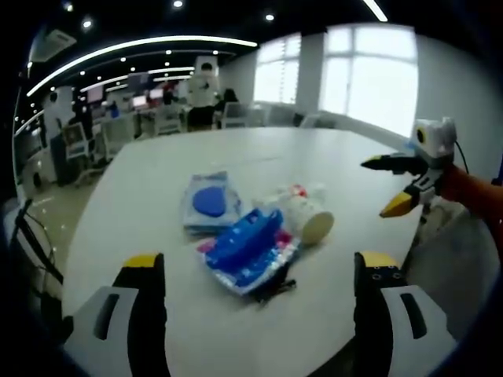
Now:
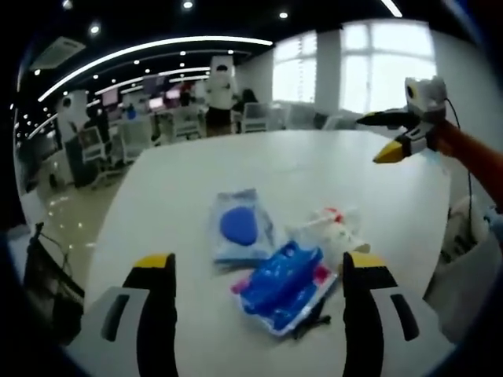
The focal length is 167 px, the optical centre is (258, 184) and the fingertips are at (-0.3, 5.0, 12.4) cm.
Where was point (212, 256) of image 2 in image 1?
[183, 226]
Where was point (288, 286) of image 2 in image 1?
[249, 246]
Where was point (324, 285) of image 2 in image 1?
[287, 249]
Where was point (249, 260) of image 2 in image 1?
[216, 226]
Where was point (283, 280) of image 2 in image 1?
[244, 238]
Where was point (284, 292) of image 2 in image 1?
[245, 252]
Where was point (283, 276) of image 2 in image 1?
[245, 236]
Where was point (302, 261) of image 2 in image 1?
[264, 224]
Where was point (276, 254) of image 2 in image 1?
[241, 220]
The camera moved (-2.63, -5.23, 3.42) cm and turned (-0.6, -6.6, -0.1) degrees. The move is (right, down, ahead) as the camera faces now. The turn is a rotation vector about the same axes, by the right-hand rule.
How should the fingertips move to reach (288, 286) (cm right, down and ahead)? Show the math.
In image 1: (249, 246)
Lens distortion: too large to triangulate
Estimated depth ≈ 18.5 cm
Right of the camera ≈ 3.9 cm
Down from the camera ≈ 13.1 cm
From the fingertips = (right, down, depth) - fingertips = (3.9, 13.1, 18.5) - (-0.3, 5.0, 12.4) = (4.2, 8.1, 6.1) cm
If I closed now, would that point be between the fingertips? no
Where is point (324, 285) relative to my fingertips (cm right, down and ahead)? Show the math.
In image 1: (287, 249)
Lens distortion: too large to triangulate
Estimated depth ≈ 20.2 cm
Right of the camera ≈ 10.0 cm
Down from the camera ≈ 15.0 cm
From the fingertips = (right, down, depth) - fingertips = (10.0, 15.0, 20.2) - (-0.3, 5.0, 12.4) = (10.3, 10.0, 7.8) cm
If I closed now, would that point be between the fingertips? no
